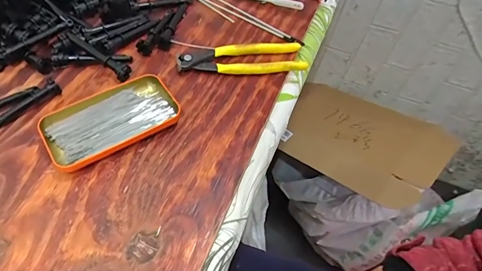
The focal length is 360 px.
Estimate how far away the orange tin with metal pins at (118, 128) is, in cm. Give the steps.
Edge pixels: (45, 148), (170, 93)
Real size parallel to the image plane ~ 15.0 cm
Size in the image = sqrt((170 - 45)**2 + (148 - 93)**2) = 137 px
Distance from the camera = focal length * real size / size in the image = 360 * 15.0 / 137 = 39.4 cm
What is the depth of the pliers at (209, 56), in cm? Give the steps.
Edge pixels: (177, 65), (306, 61)
Real size parallel to the image plane ~ 16.6 cm
Size in the image = sqrt((306 - 177)**2 + (65 - 61)**2) = 129 px
Distance from the camera = focal length * real size / size in the image = 360 * 16.6 / 129 = 46.3 cm
